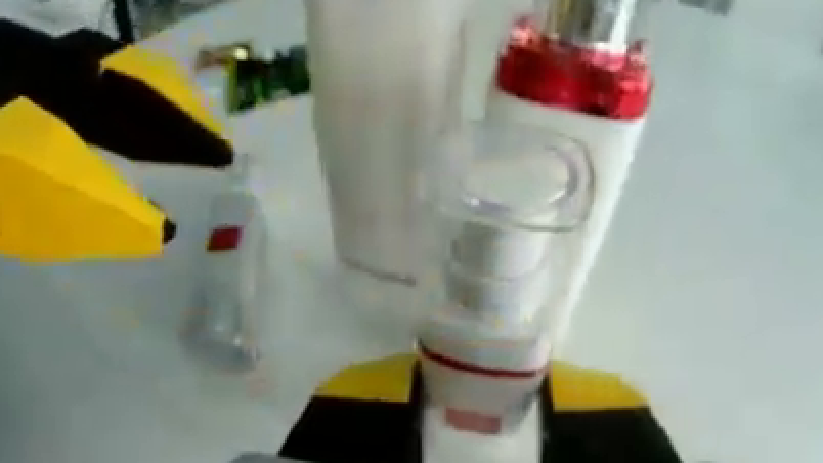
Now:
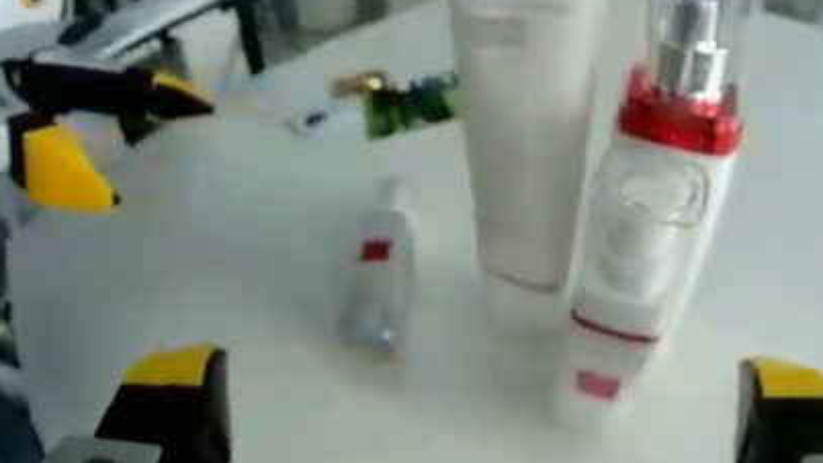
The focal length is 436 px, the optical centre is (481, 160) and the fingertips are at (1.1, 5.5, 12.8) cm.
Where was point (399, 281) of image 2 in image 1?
[250, 274]
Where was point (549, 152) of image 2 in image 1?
[409, 117]
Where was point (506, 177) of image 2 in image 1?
[359, 147]
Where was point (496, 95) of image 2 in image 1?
[348, 46]
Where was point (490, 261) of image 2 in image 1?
[345, 247]
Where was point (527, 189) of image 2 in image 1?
[383, 161]
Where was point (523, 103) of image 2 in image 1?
[379, 56]
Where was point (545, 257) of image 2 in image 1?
[405, 241]
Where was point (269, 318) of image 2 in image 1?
[112, 320]
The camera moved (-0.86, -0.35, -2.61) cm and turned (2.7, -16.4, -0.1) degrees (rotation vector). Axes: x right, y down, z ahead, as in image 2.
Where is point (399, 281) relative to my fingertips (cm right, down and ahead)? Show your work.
In image 1: (250, 274)
Lens distortion: too large to triangulate
Depth ≈ 20.1 cm
Right of the camera ≈ -3.9 cm
Down from the camera ≈ 5.8 cm
Offset = (right, down, depth) - fingertips = (-3.9, 5.8, 20.1) - (1.1, 5.5, 12.8) = (-5.0, 0.3, 7.3) cm
If I closed now, would that point be between the fingertips? no
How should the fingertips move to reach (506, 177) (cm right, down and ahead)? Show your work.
In image 1: (359, 147)
Lens distortion: too large to triangulate
Depth ≈ 15.9 cm
Right of the camera = (x - centre x) · depth / focal length = (506 - 481) · 15.9 / 436 = 0.9 cm
Down from the camera = (y - centre y) · depth / focal length = (177 - 160) · 15.9 / 436 = 0.6 cm
Offset = (right, down, depth) - fingertips = (0.9, 0.6, 15.9) - (1.1, 5.5, 12.8) = (-0.2, -4.9, 3.1) cm
If I closed now, would that point be between the fingertips? no
